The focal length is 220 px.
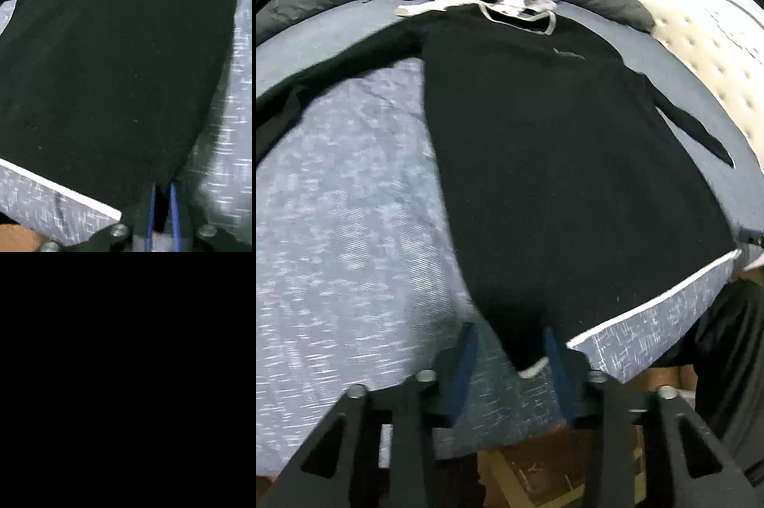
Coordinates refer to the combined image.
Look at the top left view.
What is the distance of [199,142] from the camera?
15.8cm

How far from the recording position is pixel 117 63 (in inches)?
8.29

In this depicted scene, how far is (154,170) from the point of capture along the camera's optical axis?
15.6cm

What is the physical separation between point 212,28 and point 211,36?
0.034ft

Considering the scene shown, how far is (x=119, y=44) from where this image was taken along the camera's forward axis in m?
0.220

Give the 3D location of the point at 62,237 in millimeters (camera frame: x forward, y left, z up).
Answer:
(185, 63, -103)

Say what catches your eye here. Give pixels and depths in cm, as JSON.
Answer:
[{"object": "sweater", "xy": [98, 64], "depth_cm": 22.0}]

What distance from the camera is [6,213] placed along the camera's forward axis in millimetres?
233

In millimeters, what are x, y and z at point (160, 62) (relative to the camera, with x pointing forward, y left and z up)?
(192, -30, 57)

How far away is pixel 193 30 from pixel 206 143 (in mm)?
112

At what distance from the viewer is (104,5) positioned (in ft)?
0.847

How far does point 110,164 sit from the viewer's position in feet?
0.570

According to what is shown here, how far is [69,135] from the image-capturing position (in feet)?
0.662

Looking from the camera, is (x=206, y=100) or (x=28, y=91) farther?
(x=28, y=91)

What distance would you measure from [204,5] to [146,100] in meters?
0.126

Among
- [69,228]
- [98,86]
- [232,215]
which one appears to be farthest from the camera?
[98,86]

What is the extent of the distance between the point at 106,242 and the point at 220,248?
0.042 metres

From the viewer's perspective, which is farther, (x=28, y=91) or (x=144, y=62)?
(x=28, y=91)
